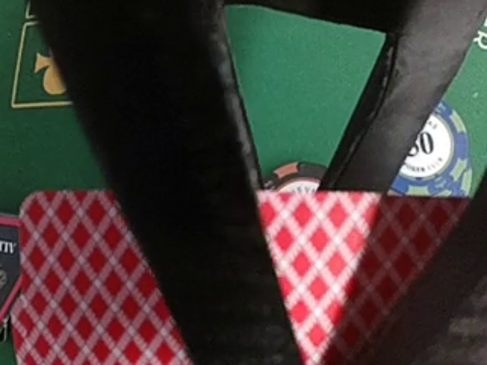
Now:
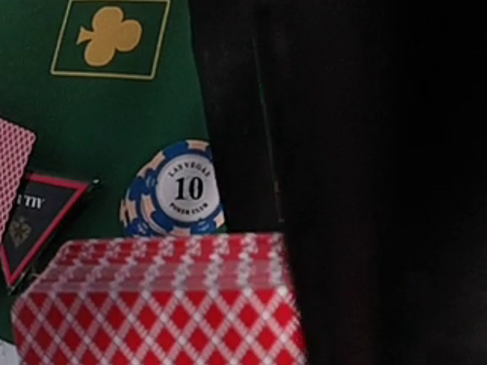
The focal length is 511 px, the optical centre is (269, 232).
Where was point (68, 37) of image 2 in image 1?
[26, 66]
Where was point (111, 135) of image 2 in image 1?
[77, 168]
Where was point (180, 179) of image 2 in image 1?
hidden
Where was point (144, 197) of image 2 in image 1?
hidden
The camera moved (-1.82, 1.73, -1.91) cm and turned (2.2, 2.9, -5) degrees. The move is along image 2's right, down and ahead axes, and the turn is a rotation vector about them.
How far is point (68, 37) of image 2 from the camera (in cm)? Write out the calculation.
Match in image 1: (26, 66)
Lens distortion: too large to triangulate
Depth by eye: about 23.0 cm
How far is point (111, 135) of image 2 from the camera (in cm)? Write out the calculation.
Match in image 1: (77, 168)
Lens distortion: too large to triangulate
Depth by eye: about 22.6 cm
